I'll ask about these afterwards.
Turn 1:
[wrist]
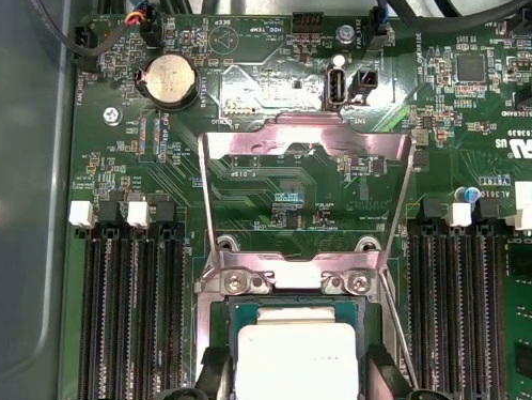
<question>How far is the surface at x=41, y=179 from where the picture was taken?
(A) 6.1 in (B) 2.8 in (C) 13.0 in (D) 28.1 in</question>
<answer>(A)</answer>
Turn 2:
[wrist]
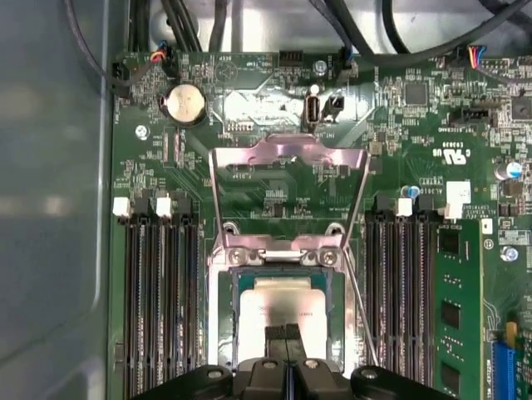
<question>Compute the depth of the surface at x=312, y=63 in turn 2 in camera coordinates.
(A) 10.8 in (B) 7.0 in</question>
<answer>(B)</answer>
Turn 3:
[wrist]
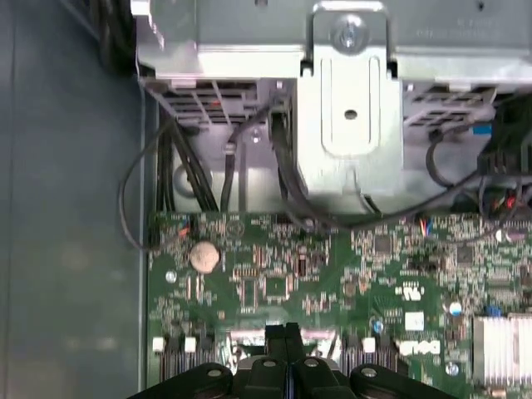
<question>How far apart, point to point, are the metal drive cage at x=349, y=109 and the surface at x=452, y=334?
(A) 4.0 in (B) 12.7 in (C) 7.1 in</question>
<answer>(C)</answer>
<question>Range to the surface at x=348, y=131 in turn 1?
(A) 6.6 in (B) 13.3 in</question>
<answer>(A)</answer>
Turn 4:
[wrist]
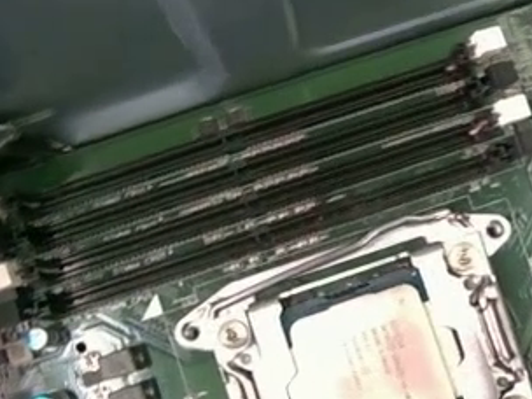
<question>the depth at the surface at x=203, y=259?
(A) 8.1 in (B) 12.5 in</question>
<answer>(A)</answer>
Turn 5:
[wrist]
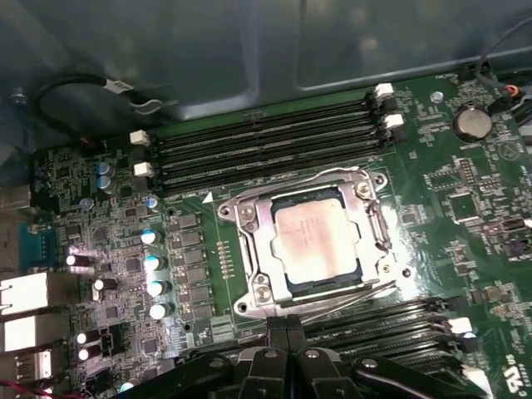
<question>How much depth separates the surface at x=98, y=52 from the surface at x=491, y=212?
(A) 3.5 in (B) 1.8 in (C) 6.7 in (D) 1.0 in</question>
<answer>(B)</answer>
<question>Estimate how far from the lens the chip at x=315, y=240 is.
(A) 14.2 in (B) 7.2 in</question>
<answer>(B)</answer>
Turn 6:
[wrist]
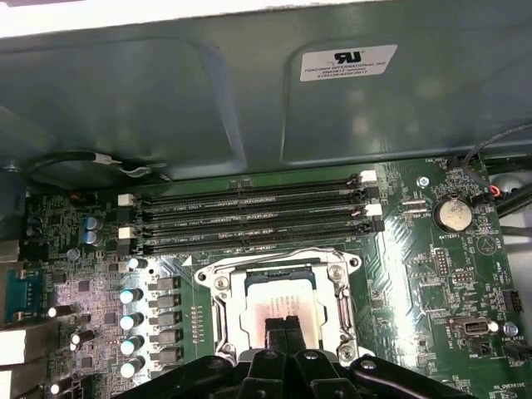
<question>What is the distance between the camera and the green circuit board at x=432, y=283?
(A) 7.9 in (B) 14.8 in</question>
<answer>(A)</answer>
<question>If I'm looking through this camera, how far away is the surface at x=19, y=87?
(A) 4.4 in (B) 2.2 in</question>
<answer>(A)</answer>
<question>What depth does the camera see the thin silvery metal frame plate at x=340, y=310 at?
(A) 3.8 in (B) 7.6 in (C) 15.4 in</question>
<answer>(B)</answer>
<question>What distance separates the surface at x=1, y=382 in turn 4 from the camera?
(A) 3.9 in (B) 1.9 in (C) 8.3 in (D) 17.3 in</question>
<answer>(C)</answer>
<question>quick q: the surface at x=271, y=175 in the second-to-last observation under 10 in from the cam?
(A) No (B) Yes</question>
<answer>(B)</answer>
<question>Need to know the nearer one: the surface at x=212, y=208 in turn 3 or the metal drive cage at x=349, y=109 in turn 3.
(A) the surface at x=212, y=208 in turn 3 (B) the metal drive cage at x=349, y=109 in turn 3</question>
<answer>(B)</answer>
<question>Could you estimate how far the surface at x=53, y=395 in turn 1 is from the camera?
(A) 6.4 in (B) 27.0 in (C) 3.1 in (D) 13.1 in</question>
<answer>(A)</answer>
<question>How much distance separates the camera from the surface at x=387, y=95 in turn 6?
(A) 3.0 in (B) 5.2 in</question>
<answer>(B)</answer>
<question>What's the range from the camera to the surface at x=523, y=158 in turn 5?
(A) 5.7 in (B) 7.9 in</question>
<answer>(B)</answer>
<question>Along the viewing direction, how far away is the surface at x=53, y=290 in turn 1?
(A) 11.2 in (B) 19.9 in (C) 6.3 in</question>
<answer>(C)</answer>
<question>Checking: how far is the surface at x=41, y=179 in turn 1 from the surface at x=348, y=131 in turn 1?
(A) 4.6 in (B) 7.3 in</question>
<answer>(A)</answer>
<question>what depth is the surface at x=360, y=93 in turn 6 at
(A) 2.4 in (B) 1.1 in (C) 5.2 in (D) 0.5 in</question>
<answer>(C)</answer>
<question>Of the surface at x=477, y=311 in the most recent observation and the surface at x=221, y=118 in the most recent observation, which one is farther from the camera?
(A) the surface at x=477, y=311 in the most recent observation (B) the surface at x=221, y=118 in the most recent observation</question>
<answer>(A)</answer>
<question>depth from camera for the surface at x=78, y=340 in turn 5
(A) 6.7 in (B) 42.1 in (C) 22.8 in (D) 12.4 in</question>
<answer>(A)</answer>
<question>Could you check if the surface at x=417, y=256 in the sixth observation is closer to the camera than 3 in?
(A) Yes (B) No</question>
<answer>(B)</answer>
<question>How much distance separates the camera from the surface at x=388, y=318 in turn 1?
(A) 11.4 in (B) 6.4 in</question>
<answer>(B)</answer>
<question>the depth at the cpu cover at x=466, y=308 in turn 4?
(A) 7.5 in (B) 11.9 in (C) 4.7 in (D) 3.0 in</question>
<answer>(A)</answer>
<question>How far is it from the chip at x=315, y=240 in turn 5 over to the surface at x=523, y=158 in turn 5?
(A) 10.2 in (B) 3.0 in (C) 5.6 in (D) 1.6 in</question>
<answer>(C)</answer>
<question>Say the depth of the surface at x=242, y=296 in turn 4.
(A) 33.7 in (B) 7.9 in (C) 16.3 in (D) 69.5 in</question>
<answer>(B)</answer>
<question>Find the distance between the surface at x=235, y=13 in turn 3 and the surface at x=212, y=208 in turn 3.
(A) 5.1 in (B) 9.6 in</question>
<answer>(A)</answer>
